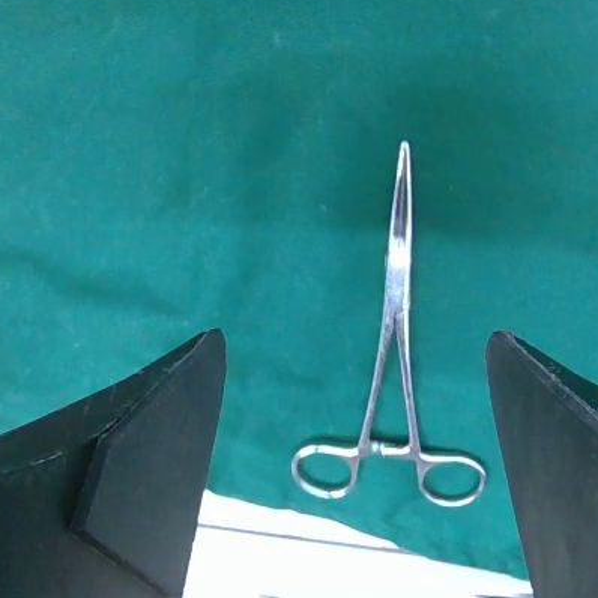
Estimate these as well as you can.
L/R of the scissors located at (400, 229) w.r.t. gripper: right
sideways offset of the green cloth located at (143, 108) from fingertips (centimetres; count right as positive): -6.2
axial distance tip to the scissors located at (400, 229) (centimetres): 4.5
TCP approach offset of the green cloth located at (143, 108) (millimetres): 65
